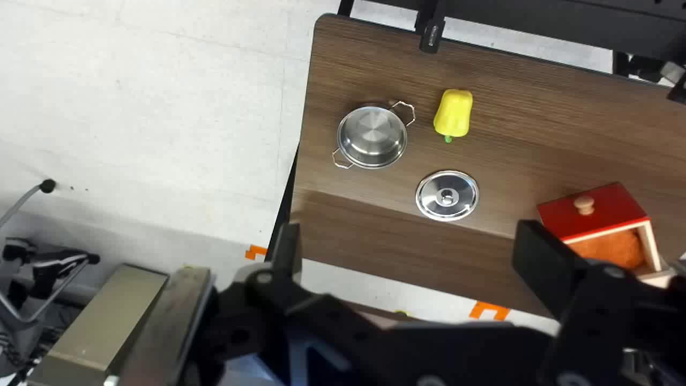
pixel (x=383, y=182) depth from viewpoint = 662 mm
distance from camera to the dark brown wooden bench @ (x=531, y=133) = 574 mm
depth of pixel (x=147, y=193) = 1854 mm
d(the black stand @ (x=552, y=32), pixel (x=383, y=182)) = 319 mm
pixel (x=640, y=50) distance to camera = 438 mm
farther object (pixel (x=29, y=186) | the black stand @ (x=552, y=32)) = pixel (x=29, y=186)
